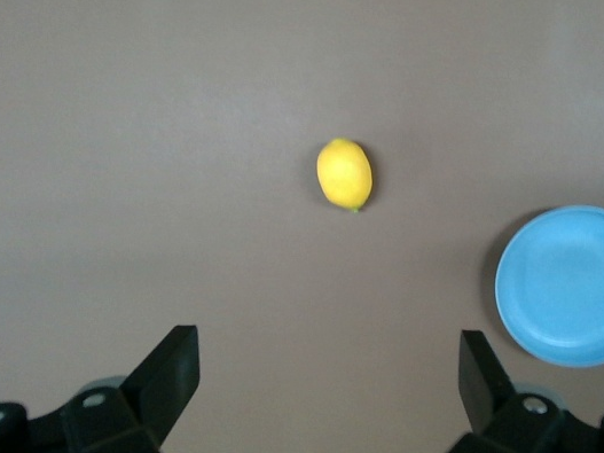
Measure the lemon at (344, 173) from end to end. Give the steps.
Actual size ≈ 8.3 cm
Endpoints: (344, 139), (344, 208)
Size in pixels = 208 − 139 = 69 px
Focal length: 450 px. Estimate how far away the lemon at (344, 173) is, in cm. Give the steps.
Depth = focal length × actual size ÷ size in pixels = 450 × 8.3 ÷ 69 = 54.1 cm
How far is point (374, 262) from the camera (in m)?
0.58
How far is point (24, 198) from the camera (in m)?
0.61
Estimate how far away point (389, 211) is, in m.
0.57
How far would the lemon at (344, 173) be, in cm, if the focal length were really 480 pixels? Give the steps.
Depth = focal length × actual size ÷ size in pixels = 480 × 8.3 ÷ 69 = 57.7 cm
